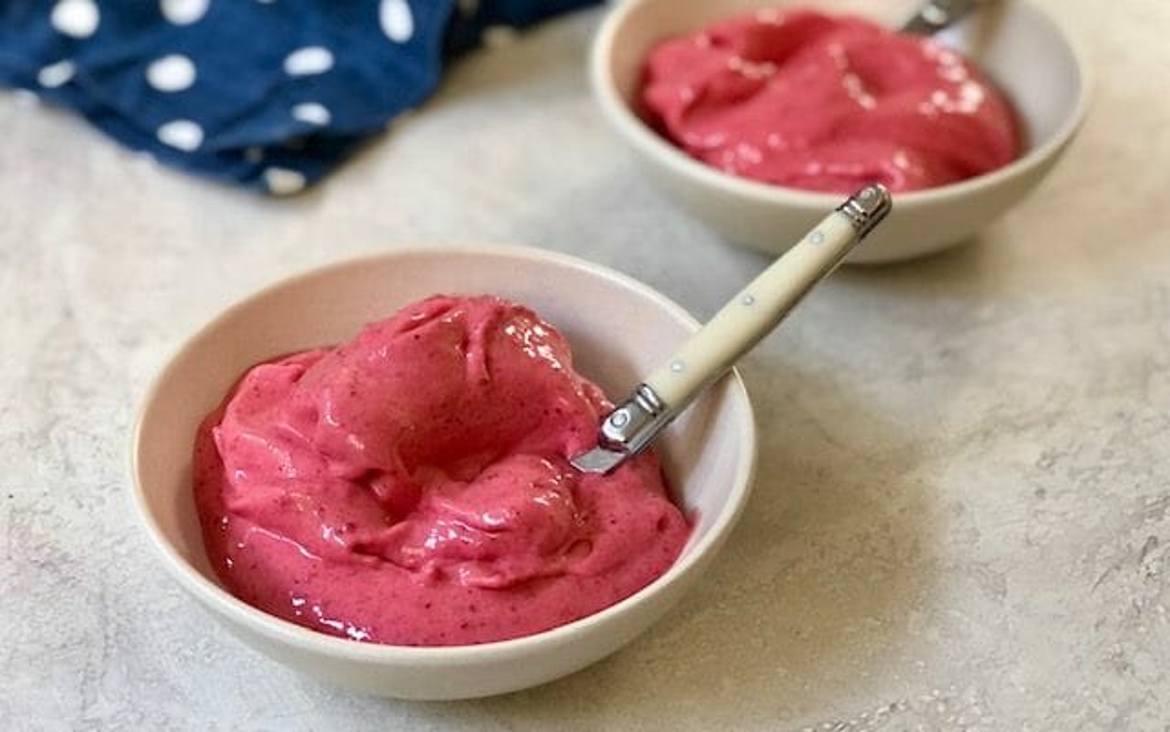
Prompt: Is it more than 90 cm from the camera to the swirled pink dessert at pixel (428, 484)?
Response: Nope

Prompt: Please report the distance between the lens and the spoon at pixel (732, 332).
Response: 55.7 cm

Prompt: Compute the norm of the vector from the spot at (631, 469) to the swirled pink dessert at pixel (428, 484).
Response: 4.9 cm

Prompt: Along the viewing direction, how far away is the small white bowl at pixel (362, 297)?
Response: 60.3 cm

